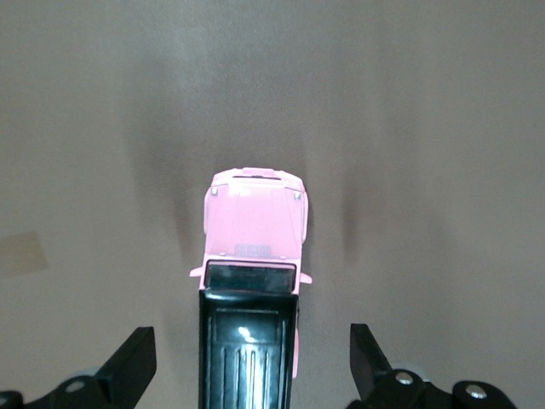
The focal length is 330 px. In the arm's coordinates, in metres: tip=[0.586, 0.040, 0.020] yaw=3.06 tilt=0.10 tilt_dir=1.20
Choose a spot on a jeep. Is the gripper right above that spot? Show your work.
Jeep: at (253, 290)
Going straight down, the gripper lands at: (254, 333)
Error right in the image ≈ 0.003 m
Error up in the image ≈ 0.035 m
Image right, in the arm's axes = (cos(yaw), sin(yaw)) = (cos(3.06), sin(3.06)) = (-0.997, 0.082)
Image up, in the arm's axes = (-sin(yaw), cos(yaw)) = (-0.082, -0.997)
Move = error right × image right + error up × image up = 0.003 × (-0.997, 0.082) + 0.035 × (-0.082, -0.997) = (-0.006, -0.035) m
Target = tip + move = (0.586, 0.040) + (-0.006, -0.035) = (0.580, 0.005) m
Distance to move = √((-0.006)² + (-0.035)²) = 0.036 m
Lined up (within 0.02 m)? 0.036 ≥ 0.02, so no
